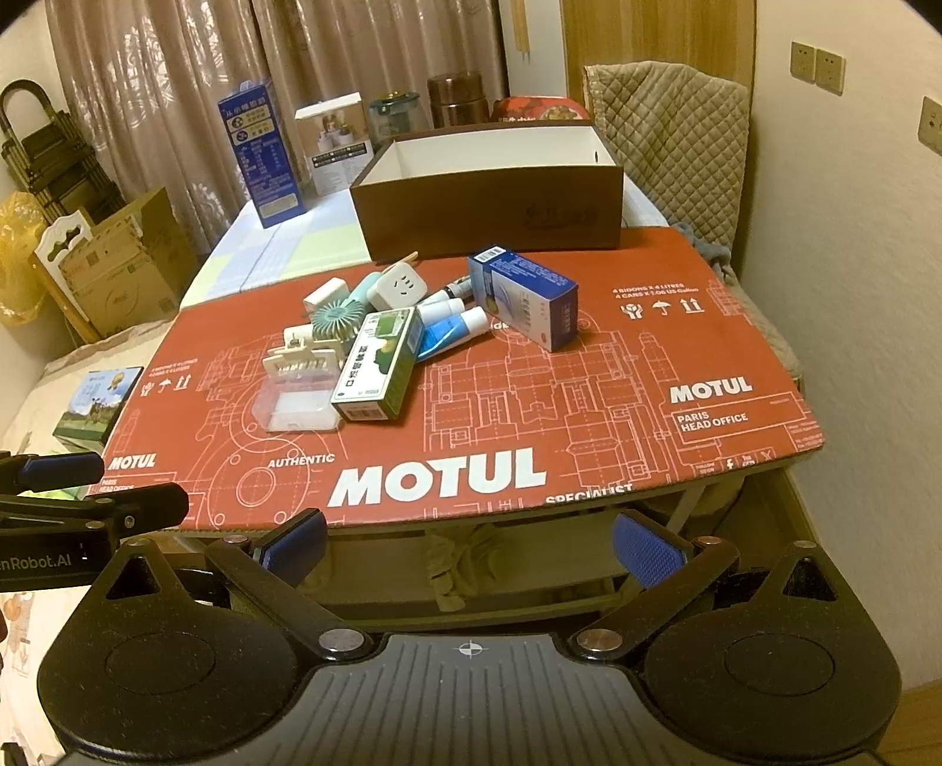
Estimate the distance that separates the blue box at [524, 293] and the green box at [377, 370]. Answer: 150 millimeters.
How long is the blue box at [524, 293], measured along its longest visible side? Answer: 129 millimeters.
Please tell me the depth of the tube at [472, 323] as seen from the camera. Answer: 428 millimeters.
